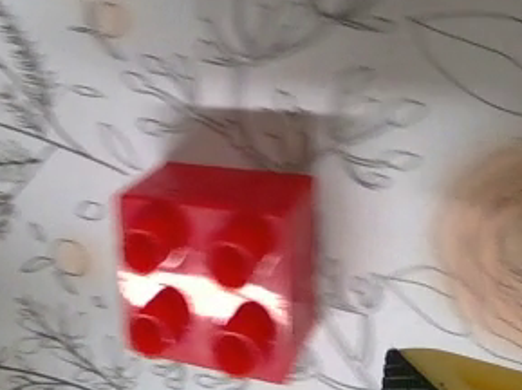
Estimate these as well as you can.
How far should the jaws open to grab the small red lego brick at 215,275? 3.5 centimeters.
